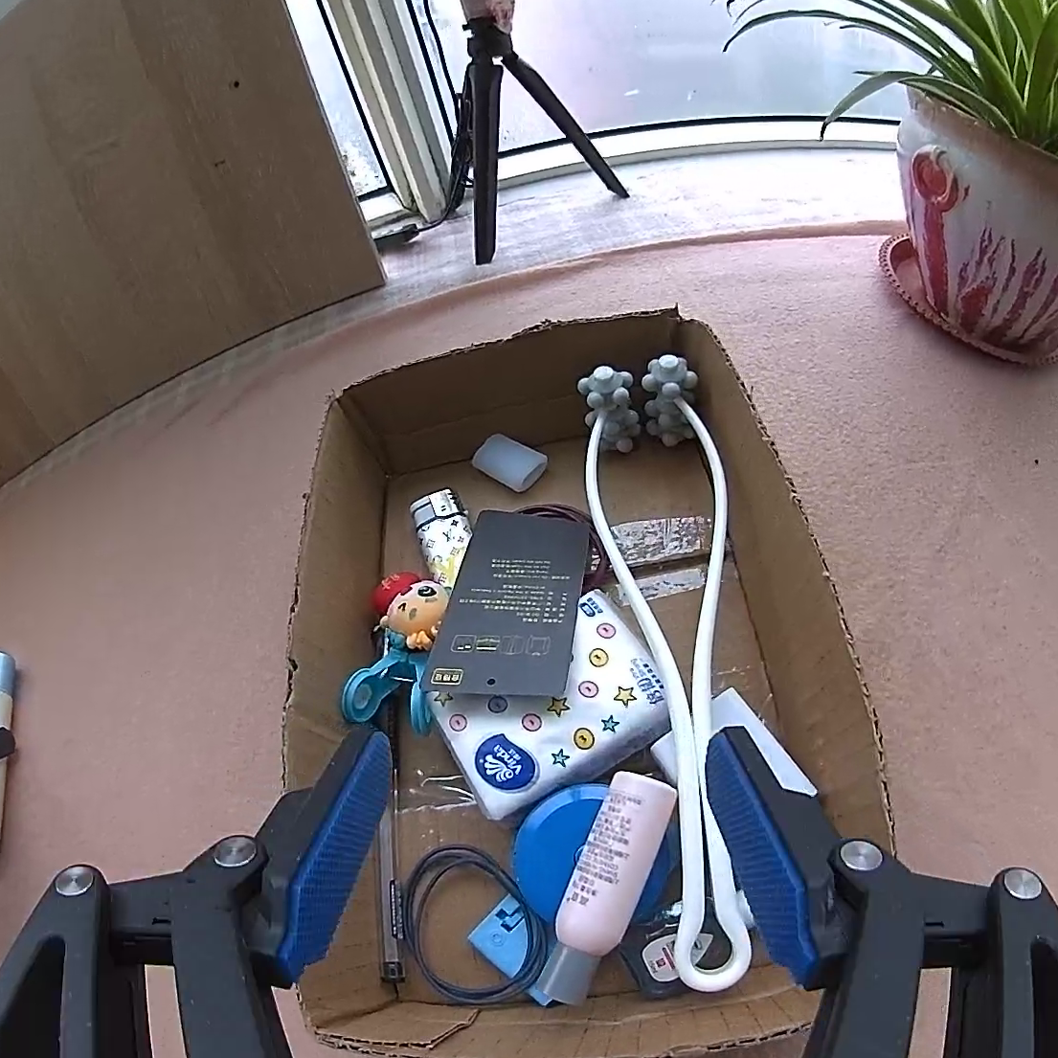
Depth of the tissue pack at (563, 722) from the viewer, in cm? 18.4 centimetres
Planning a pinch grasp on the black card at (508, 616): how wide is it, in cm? 4.7 centimetres
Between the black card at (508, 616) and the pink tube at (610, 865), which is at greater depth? the black card
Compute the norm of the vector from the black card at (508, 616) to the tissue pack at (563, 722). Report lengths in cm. 4.3 centimetres
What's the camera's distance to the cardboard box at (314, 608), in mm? 199 millimetres
